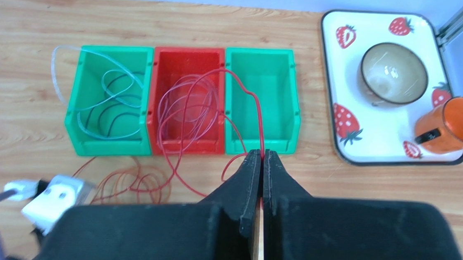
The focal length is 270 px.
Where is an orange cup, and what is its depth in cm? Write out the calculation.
Pixel: (454, 127)
Edge pixels: (444, 102), (459, 149)
Size in pixels = √((459 - 444)² + (149 - 102)²) = 49 px
Real size ≈ 8.3 cm
Distance = focal length · real size / size in pixels = 270 · 8.3 / 49 = 45.7 cm
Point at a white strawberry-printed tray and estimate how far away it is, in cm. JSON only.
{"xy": [372, 129], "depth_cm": 52.2}
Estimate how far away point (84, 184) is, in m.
0.29
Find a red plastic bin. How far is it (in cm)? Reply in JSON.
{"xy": [180, 62], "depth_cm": 48.4}
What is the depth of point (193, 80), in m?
0.53
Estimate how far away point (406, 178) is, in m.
0.50
